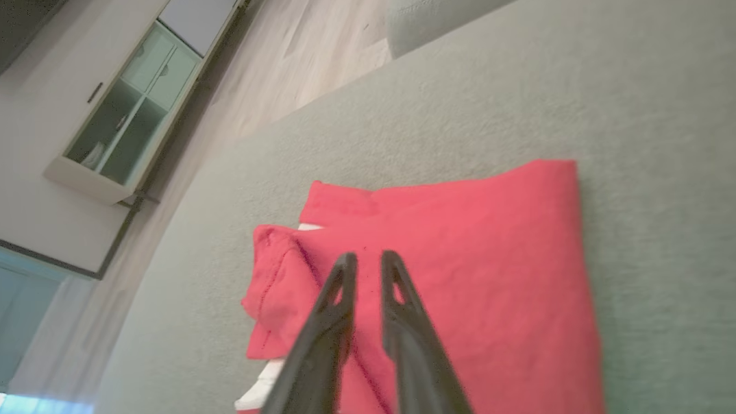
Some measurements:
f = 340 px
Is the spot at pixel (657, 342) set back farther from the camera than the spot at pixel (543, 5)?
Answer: no
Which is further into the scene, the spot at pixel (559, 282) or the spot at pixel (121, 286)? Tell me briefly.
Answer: It's the spot at pixel (121, 286).
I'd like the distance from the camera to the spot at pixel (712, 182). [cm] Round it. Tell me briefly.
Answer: 13 centimeters, roughly.
